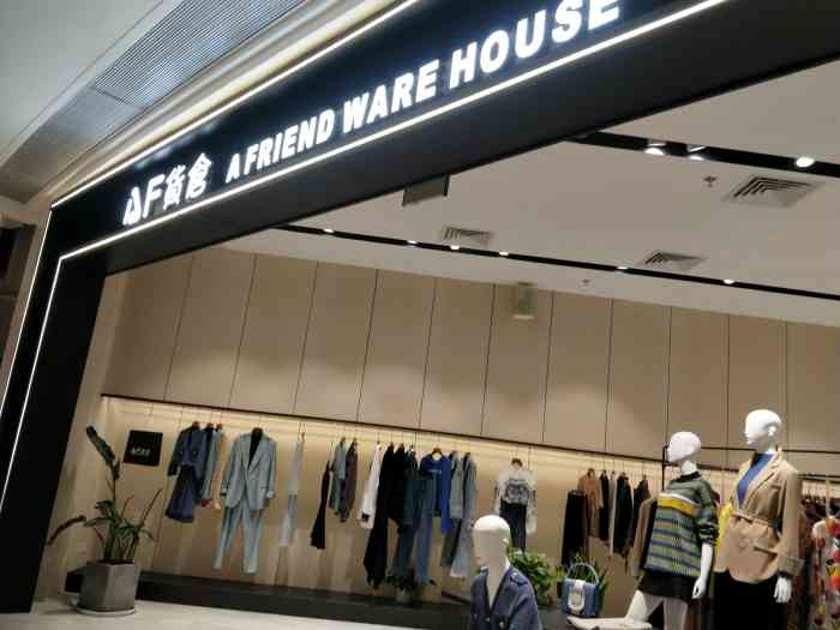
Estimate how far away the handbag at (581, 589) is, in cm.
405.5
